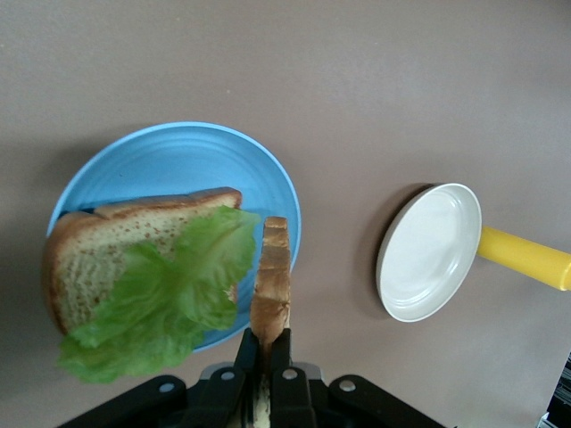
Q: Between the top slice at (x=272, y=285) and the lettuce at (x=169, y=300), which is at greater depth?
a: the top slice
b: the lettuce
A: b: the lettuce
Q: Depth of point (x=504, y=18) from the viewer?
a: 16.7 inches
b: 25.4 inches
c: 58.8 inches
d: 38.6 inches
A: a: 16.7 inches
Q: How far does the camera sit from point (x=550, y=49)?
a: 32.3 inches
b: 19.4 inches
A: b: 19.4 inches
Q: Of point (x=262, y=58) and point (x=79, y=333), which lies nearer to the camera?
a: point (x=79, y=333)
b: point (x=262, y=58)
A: a: point (x=79, y=333)
